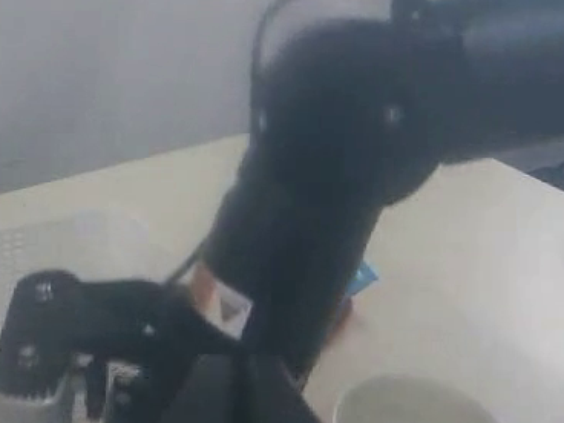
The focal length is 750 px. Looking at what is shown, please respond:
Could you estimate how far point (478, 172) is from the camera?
108.7cm

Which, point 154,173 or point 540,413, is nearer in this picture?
point 540,413

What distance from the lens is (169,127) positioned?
1302 mm

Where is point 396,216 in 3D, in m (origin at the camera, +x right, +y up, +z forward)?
(0.138, -0.007, 0.922)

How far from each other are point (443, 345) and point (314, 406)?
0.164 m

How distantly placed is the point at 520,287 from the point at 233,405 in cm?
78.0

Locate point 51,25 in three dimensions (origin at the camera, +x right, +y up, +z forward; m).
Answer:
(-0.325, 0.262, 1.055)

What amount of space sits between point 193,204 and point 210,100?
20.17 inches

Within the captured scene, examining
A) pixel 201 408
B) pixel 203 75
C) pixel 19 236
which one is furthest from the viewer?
pixel 203 75

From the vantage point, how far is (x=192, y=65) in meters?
1.273

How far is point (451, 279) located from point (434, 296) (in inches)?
1.80

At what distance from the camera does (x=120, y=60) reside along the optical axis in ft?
3.822

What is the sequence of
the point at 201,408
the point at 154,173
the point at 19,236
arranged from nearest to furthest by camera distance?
the point at 201,408 < the point at 19,236 < the point at 154,173

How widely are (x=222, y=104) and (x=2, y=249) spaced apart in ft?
2.618

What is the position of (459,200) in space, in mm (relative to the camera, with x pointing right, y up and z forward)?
(229, 15, 994)

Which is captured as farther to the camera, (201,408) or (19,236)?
(19,236)

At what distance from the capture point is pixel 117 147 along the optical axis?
1.240 meters

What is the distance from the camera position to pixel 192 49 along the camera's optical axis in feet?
4.125

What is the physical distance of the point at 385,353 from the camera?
68.6cm

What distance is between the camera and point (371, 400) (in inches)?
22.20

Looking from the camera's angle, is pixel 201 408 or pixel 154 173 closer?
pixel 201 408

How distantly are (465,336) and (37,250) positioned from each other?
405mm

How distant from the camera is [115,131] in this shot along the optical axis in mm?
1220
